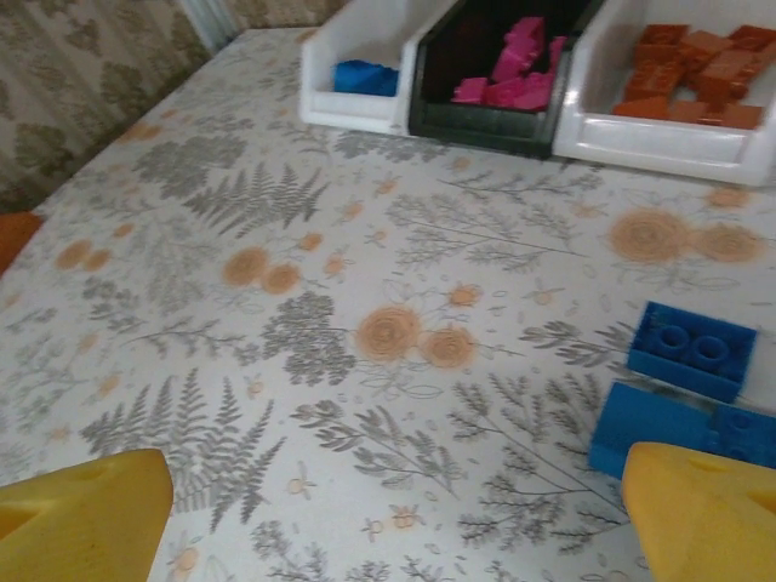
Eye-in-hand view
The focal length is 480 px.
### Would someone who claims the small orange-brown plastic brick at <658, 43> lies left of the image centre be mistaken?
Yes

### Suppose a fan blew on the orange-brown lego at <652, 108> from the side that faces the centre of the picture. Which way would it get pushed, right or left?
Right

